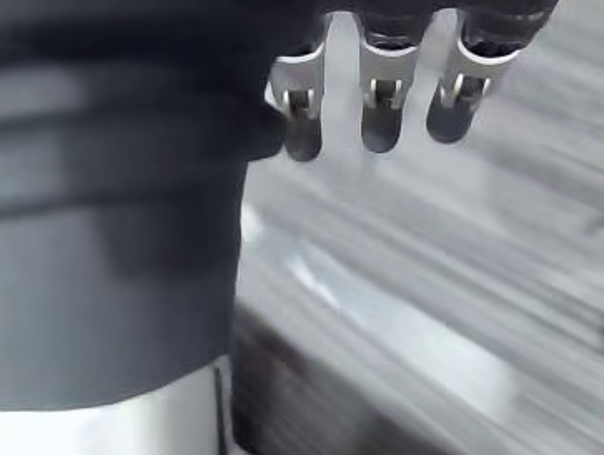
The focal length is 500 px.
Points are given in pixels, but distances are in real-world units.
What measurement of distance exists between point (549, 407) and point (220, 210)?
2.060 ft

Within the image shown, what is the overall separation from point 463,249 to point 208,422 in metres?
0.572

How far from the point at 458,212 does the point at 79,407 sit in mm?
584

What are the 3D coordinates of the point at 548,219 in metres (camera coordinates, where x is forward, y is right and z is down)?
(0.557, 0.280, -0.009)

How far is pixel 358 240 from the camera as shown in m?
0.657

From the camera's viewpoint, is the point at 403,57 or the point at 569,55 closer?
the point at 403,57

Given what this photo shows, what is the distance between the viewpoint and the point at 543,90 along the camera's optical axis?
0.551m

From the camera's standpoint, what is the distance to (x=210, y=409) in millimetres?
68

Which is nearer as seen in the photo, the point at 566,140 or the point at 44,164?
the point at 44,164

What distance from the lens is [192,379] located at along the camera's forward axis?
0.210 feet

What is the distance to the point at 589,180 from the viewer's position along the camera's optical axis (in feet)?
1.760

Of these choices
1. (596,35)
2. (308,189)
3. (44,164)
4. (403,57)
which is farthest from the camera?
(308,189)

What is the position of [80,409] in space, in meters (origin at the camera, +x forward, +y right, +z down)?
(0.058, -0.025, 0.021)

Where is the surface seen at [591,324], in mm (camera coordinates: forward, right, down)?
(547, 327, 109)

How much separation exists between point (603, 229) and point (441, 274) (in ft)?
0.603

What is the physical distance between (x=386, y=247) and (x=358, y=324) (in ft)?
0.364

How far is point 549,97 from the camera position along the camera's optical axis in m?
0.548

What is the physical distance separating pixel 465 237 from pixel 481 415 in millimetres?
222

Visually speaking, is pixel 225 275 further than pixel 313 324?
No

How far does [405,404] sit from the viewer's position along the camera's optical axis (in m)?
0.639

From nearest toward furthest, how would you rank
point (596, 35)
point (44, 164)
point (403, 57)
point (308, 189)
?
point (44, 164) < point (403, 57) < point (596, 35) < point (308, 189)

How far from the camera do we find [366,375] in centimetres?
65.9

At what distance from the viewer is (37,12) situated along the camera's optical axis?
0.153ft
